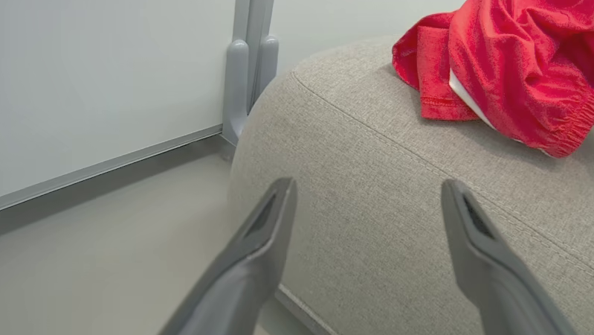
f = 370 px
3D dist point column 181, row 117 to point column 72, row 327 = 13 in
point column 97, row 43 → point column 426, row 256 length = 18 in
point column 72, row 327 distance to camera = 18 in
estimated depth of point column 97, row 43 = 18 in
